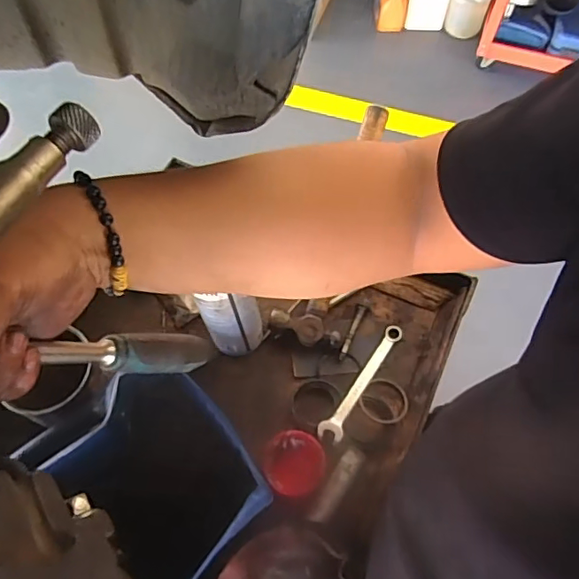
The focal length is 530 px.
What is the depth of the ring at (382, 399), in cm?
63.6
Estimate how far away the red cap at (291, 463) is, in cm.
57.9
